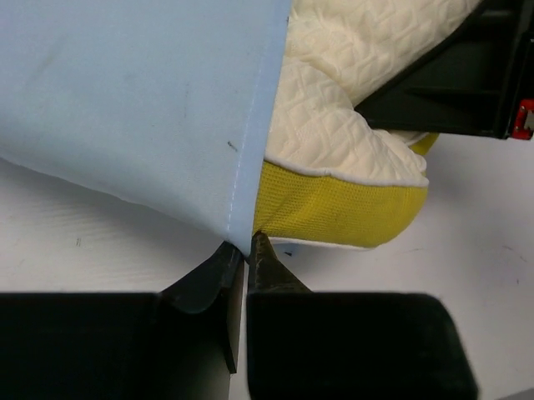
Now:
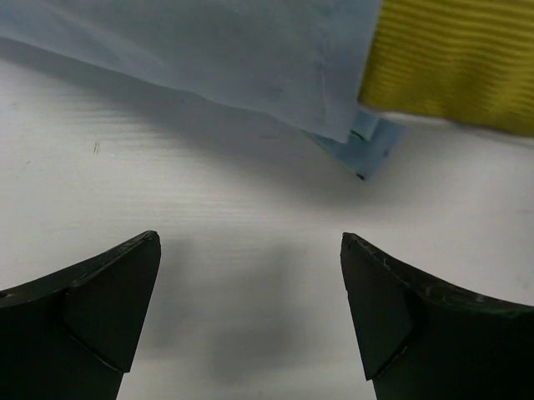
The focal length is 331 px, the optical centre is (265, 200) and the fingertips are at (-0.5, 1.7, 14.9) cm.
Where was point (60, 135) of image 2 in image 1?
[47, 236]
